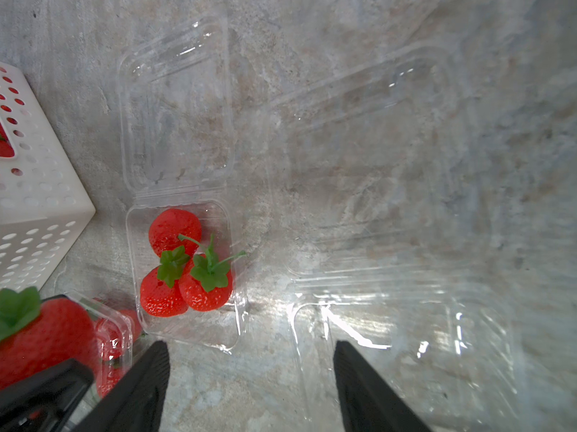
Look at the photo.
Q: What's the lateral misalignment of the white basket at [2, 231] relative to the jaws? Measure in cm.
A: left: 19.8 cm
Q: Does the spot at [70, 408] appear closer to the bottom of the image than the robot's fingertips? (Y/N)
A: Y
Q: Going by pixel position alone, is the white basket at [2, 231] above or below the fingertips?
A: above
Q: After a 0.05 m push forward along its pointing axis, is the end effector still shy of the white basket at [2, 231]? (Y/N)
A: Y
